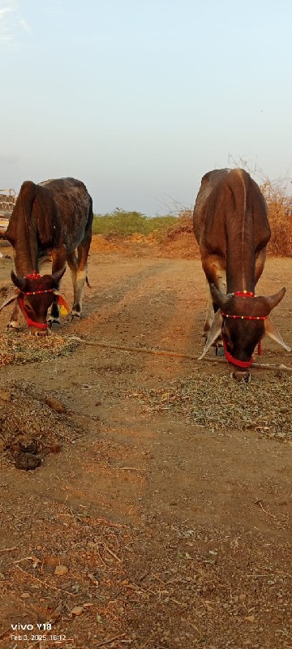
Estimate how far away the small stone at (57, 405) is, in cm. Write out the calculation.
Edge pixels: (45, 397), (66, 414)
Real span ≈ 20.2 cm
Span in pixels = √((66 - 45)² + (414 - 397)²) = 27 px
Focal length ≈ 610 px
Distance = focal length · real span / span in pixels = 610 · 20.2 / 27 = 456.4 cm
